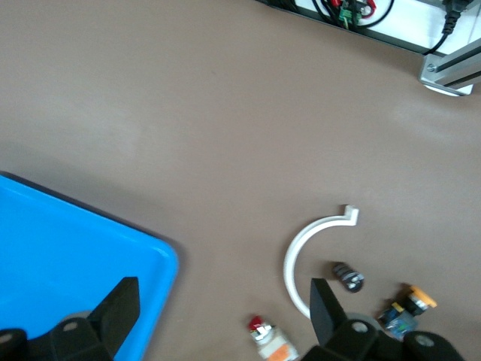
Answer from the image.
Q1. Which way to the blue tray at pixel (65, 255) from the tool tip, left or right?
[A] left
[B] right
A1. A

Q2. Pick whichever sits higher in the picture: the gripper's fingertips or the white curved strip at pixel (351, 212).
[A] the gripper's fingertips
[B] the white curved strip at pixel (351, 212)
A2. B

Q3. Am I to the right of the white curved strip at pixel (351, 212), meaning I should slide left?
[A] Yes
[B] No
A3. B

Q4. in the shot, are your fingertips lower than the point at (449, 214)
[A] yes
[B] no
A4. A

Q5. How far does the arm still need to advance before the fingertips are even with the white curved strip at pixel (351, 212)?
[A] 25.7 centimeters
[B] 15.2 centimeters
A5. A

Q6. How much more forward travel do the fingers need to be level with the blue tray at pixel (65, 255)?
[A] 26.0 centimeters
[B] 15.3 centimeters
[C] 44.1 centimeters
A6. A

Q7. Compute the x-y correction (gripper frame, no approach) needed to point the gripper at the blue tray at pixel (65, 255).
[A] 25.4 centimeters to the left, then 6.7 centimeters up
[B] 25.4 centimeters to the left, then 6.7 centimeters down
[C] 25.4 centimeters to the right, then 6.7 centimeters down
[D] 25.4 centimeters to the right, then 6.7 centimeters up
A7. B

